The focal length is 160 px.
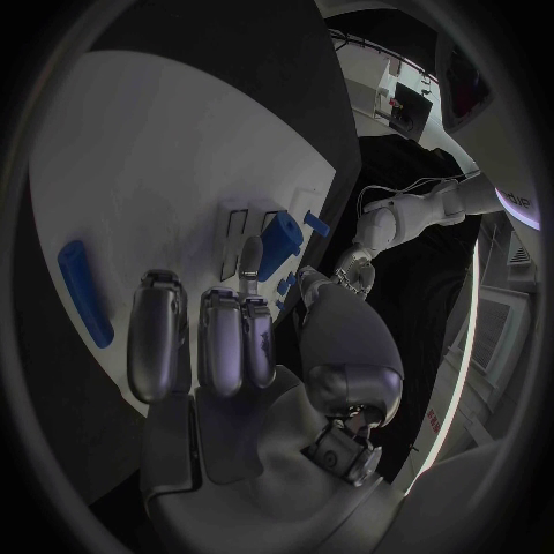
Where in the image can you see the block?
(281, 241)

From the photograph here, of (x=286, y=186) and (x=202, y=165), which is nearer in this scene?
(x=202, y=165)

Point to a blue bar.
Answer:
(87, 292)

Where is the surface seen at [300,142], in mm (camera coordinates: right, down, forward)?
(31, -120, 148)

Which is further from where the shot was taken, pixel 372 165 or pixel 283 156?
pixel 372 165

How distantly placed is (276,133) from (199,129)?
0.07m

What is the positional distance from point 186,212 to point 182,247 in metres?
0.02

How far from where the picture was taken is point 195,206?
8.7 centimetres

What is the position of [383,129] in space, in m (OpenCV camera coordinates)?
(1.069, -1.136, 1.015)

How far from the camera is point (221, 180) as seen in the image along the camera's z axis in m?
0.09

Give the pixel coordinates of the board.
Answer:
(174, 173)

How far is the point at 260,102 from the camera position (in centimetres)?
8.6

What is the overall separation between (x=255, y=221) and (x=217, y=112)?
81mm

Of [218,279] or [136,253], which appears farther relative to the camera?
[218,279]

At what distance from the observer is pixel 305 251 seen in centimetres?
39.2

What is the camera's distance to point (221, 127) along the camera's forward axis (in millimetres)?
73

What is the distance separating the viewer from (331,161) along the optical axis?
249 millimetres

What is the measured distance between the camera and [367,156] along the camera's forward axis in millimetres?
1015

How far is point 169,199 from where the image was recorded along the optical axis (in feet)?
0.23

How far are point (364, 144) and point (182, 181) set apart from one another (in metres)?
1.56
